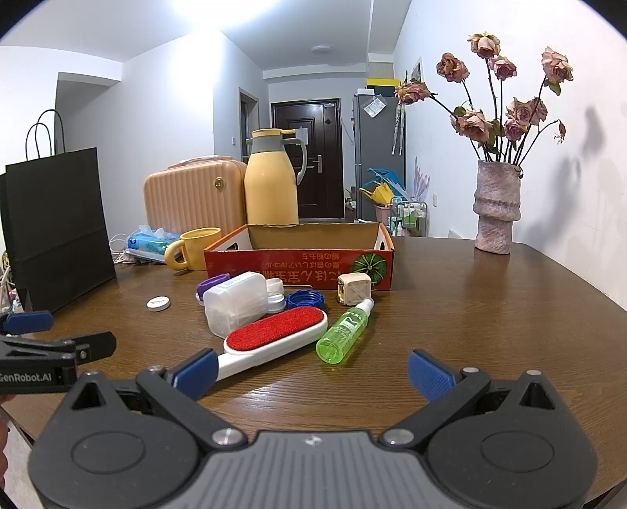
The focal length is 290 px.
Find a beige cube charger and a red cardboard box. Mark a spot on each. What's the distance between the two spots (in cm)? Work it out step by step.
Beige cube charger: at (353, 287), depth ≈ 42.3 cm
Red cardboard box: at (312, 253), depth ≈ 46.4 cm
Gap across the image ≈ 8.0 cm
Depth gap = 46.4 - 42.3 = 4.1 cm
Distance = √(gap across the image² + depth gap²) = √(8.0² + 4.1²) = 9.0 cm
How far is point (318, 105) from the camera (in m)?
4.251
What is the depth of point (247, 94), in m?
3.329
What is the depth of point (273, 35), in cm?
261.3
